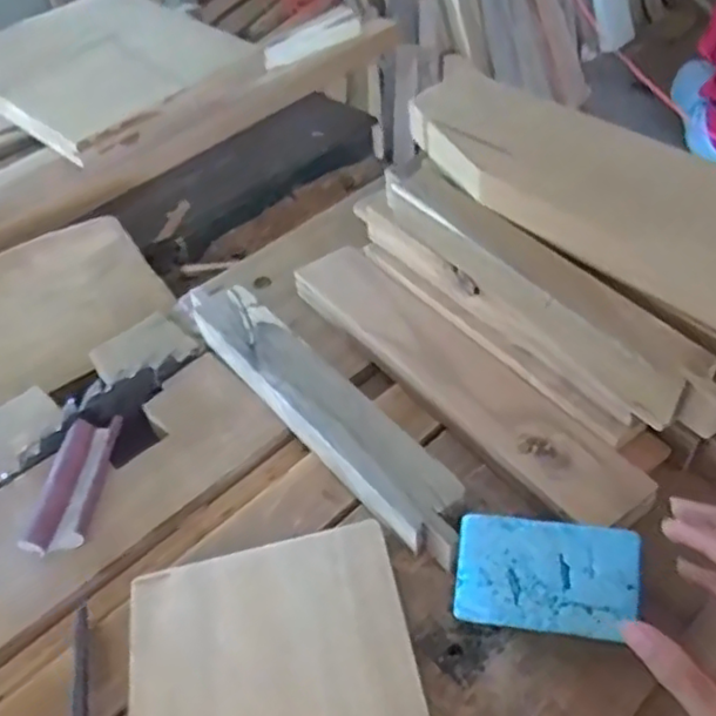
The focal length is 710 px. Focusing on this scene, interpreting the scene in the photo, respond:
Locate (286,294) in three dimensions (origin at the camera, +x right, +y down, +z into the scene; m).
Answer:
(-0.065, -0.058, 0.651)

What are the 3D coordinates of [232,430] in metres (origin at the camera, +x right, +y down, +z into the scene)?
(-0.095, 0.055, 0.545)

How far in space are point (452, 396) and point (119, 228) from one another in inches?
17.99

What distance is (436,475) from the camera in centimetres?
45.6

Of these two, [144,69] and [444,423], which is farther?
[144,69]

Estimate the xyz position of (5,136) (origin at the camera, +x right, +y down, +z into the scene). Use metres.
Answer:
(-0.462, -0.290, 0.947)

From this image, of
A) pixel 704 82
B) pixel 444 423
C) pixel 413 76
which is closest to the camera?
pixel 444 423

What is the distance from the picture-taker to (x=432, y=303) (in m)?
0.577

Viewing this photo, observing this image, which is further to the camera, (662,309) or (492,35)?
(492,35)

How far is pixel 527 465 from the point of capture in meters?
0.468

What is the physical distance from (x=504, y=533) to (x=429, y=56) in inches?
82.89

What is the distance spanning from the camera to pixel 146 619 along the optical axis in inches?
16.78

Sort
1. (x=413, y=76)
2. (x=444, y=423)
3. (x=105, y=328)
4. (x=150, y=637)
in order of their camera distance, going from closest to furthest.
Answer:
(x=150, y=637), (x=444, y=423), (x=105, y=328), (x=413, y=76)

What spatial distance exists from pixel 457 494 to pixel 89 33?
798mm

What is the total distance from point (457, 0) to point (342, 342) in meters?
1.934

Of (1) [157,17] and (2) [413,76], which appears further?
(2) [413,76]

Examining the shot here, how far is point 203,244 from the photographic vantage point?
917mm

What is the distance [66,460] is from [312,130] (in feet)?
2.190

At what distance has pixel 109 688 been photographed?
0.420 metres

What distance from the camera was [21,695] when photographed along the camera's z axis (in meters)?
0.427

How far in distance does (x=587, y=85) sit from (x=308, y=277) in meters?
2.371

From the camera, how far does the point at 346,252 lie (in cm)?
63.7

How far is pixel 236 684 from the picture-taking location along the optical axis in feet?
1.293
